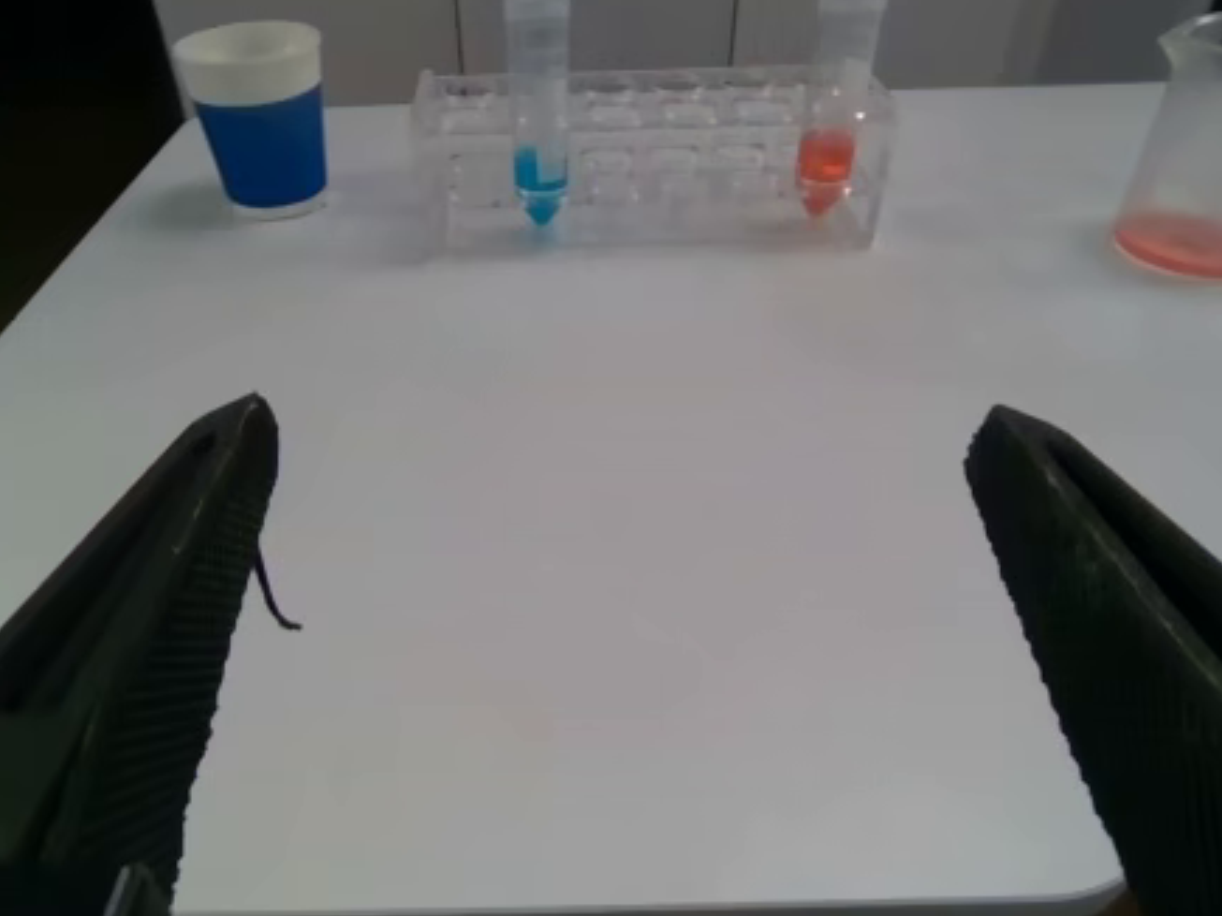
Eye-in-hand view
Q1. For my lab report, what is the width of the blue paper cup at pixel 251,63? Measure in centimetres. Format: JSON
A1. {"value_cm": 6.2}

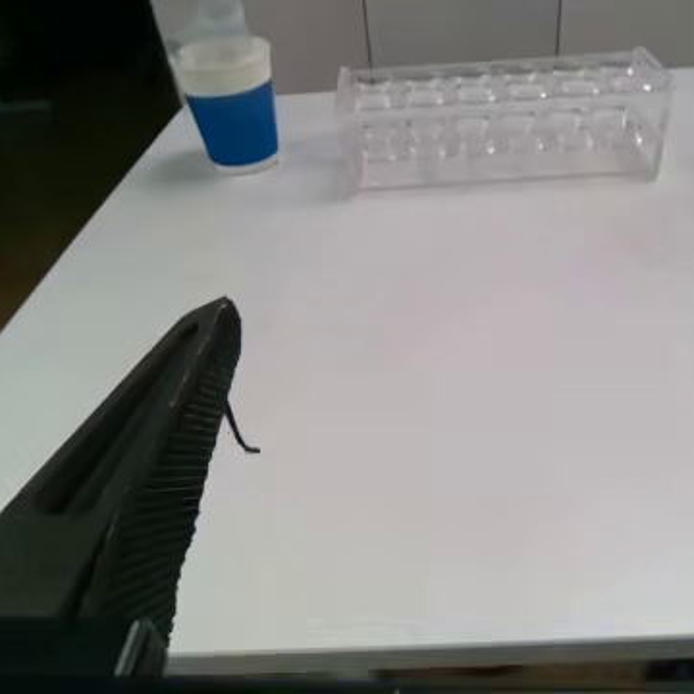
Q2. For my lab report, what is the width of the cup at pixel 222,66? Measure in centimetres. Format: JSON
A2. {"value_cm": 6.4}

